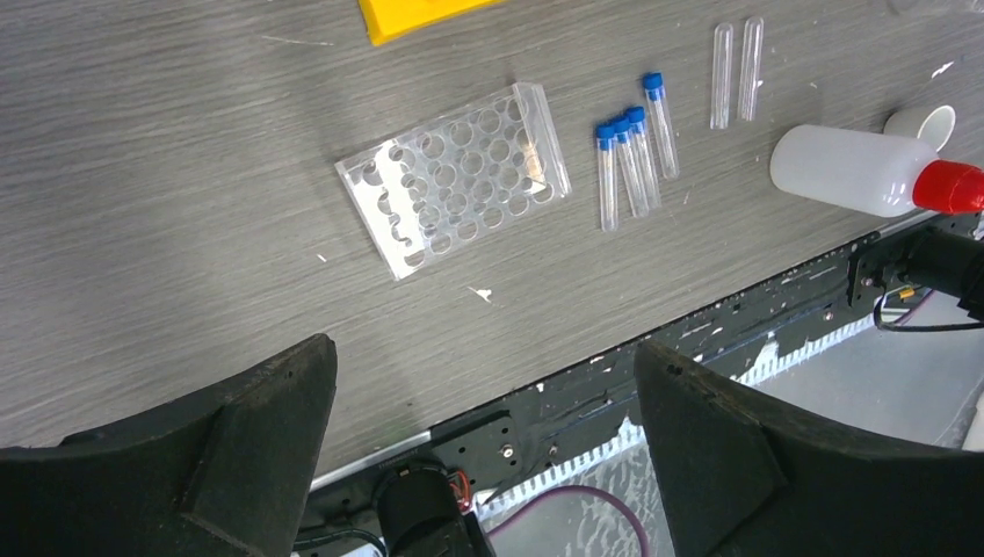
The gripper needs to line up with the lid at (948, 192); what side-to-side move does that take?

0.309 m to the right

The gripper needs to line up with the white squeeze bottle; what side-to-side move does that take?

0.285 m to the right

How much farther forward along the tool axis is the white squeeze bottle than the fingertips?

0.209 m

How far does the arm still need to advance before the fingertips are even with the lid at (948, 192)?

0.177 m

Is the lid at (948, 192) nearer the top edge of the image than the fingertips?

yes

